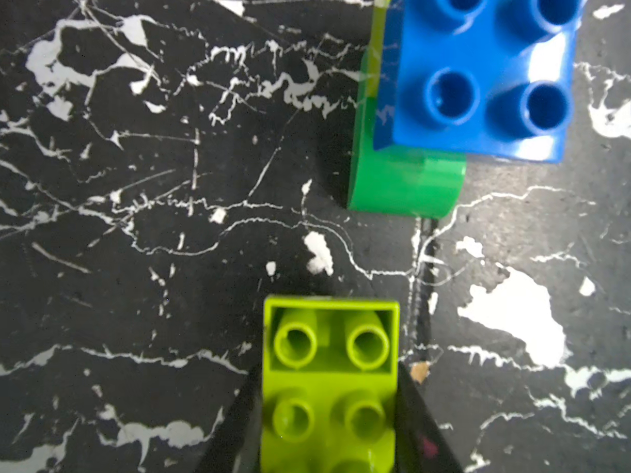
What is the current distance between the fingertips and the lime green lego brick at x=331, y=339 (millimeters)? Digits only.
18
